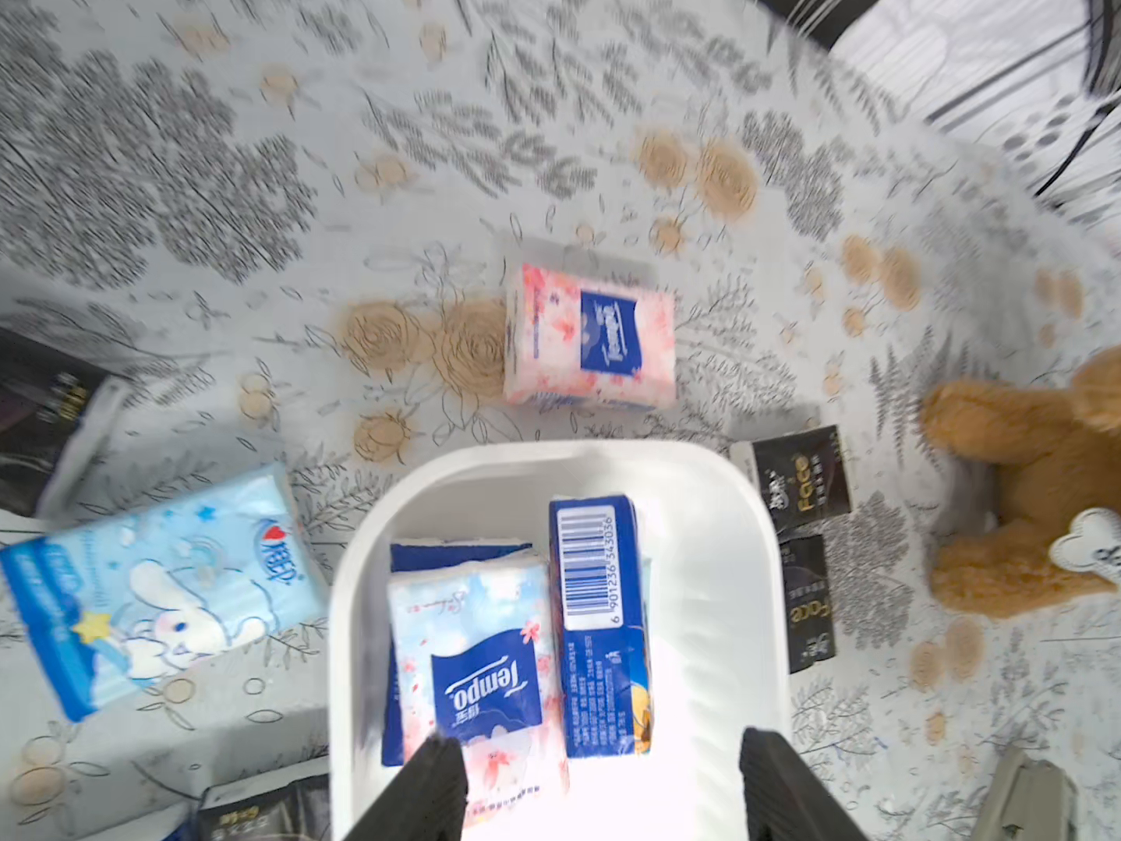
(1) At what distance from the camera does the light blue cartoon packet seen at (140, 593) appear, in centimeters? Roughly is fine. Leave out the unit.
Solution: 16
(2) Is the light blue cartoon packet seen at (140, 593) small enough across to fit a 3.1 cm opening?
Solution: nope
